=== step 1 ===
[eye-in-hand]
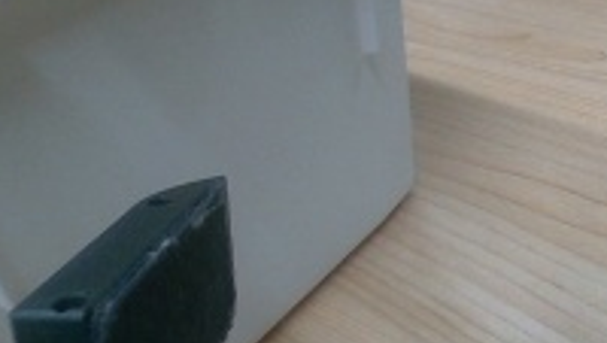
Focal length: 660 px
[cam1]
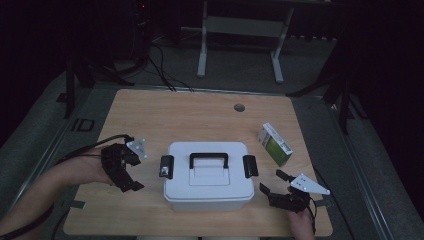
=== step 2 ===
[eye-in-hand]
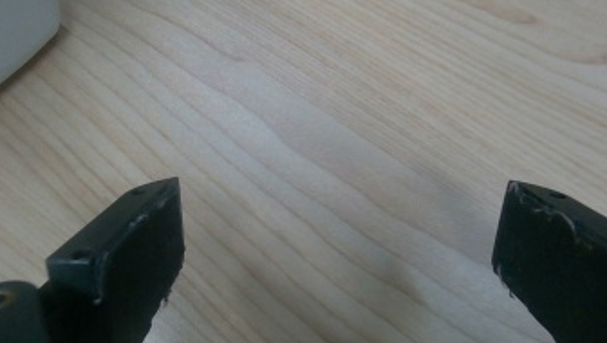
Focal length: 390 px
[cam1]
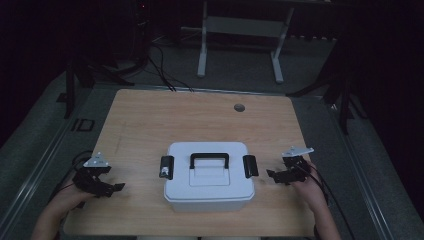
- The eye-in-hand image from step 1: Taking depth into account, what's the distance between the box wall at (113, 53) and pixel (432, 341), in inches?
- 4.4in
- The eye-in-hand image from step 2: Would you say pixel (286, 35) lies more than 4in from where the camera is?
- yes
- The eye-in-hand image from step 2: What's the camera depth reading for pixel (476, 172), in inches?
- 5.6in
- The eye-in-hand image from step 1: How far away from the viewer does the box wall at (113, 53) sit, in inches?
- 5.0in
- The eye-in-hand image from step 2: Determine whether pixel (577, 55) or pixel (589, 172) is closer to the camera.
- pixel (589, 172)
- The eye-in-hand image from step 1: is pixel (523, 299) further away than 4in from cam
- yes
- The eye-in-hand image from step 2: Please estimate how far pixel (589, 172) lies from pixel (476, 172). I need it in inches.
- 1.7in
